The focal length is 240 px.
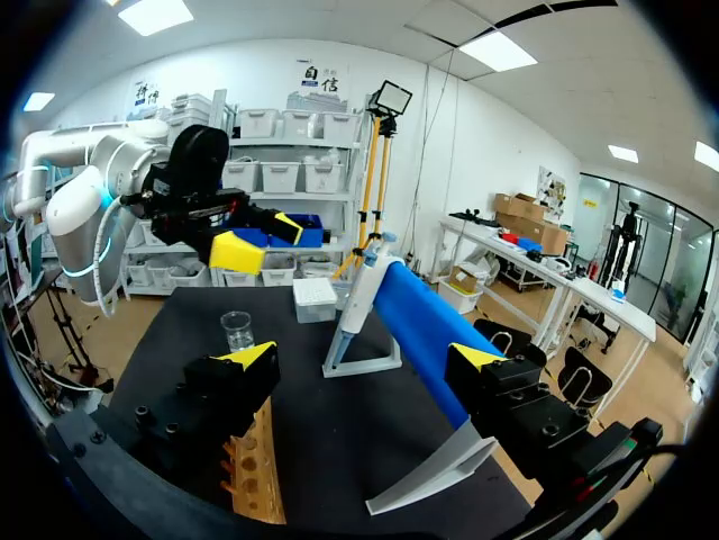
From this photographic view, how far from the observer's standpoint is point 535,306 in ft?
7.61

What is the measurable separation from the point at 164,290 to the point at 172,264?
0.838 ft

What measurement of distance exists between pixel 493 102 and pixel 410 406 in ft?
11.85

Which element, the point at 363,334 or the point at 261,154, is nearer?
the point at 363,334

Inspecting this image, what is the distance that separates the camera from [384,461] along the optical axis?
0.861ft

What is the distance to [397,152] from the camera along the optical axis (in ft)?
7.57

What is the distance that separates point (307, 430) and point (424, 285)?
0.980 feet

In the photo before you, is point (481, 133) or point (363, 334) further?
point (481, 133)

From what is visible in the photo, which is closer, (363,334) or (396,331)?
(396,331)

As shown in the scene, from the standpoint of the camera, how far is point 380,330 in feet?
1.94

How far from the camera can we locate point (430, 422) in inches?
13.23

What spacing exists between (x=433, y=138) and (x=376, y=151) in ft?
2.41

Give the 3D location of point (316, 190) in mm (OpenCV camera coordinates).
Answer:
(-363, -542, 1701)

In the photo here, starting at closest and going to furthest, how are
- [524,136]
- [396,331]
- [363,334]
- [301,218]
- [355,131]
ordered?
[396,331]
[363,334]
[355,131]
[301,218]
[524,136]

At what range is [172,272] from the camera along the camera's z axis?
1536mm

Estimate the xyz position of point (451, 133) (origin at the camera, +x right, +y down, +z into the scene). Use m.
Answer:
(1.035, -1.548, 2.399)

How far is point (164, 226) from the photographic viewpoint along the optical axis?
14.4 centimetres

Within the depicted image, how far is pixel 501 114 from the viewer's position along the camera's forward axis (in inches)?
96.86

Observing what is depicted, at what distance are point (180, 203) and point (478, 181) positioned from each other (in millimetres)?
3230

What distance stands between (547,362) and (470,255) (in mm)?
1889

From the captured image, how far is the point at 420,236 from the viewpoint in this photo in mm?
2784

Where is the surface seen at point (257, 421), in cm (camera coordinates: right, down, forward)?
(-13.7, 20.3, 23.1)

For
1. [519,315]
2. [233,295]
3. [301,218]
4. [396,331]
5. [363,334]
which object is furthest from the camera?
[301,218]
